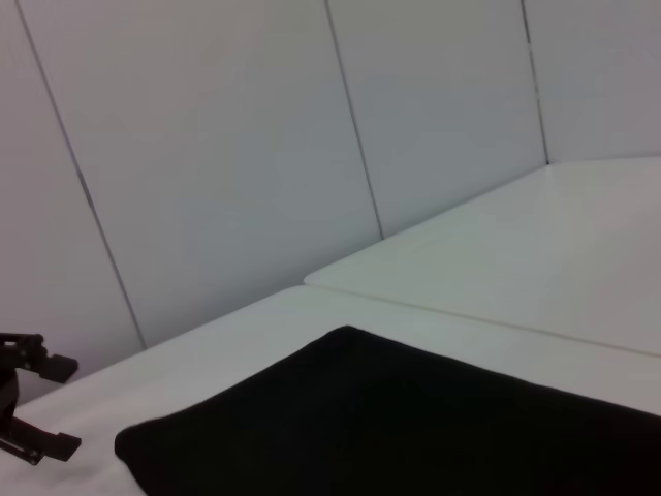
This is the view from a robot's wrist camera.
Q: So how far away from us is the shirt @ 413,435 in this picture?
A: 43.2 cm
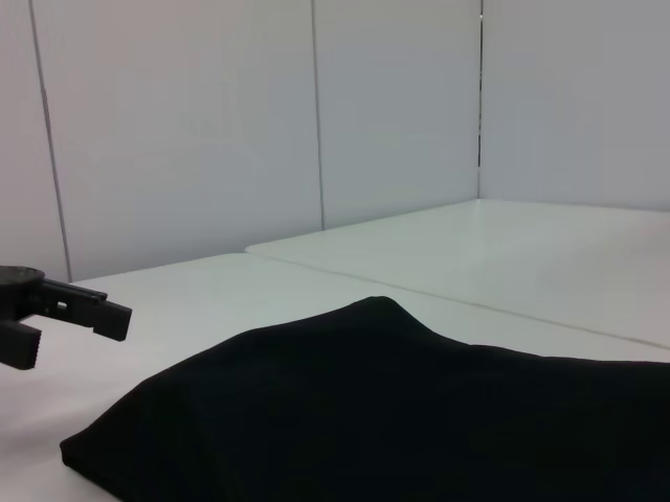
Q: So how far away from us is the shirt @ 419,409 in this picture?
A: 38.2 cm
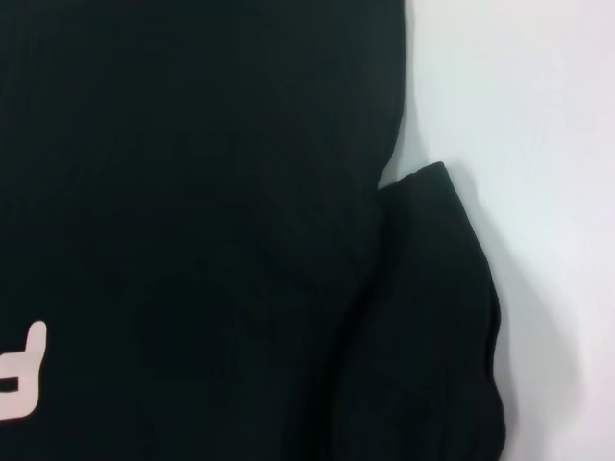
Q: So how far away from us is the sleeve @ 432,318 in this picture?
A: 22.3 cm
